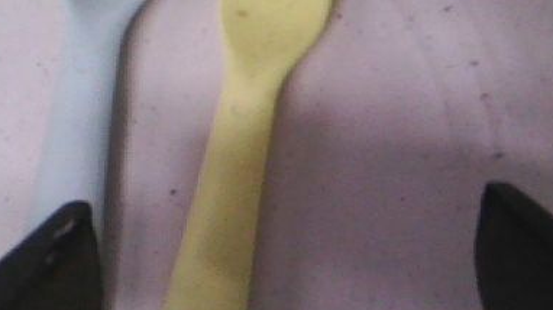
**Could you tell me the side and height adjustment to line the gripper up with the cream plate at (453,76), in mm? No need to be exact. Reply in plain English.**
Needs 35mm right and 10mm up to point at the cream plate.

**Tell me the distance between the camera and the cream plate. Report lengths in mm. No need to be exact. Tell me briefly.**
It's about 158mm away.

